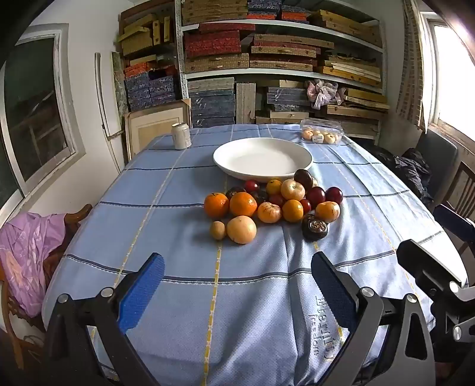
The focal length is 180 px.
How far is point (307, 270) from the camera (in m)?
0.228
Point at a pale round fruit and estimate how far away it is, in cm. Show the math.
Location: (241, 228)
Edges: (227, 234), (255, 225)
Span in pixels = √((255 - 227)² + (234 - 225)²) = 29 px
True span ≈ 4.5 cm
Depth = focal length × true span / span in pixels = 180 × 4.5 / 29 = 27.9 cm
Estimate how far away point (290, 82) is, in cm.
130.1
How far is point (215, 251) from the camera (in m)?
0.268
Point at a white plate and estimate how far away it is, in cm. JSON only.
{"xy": [261, 160], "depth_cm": 49.3}
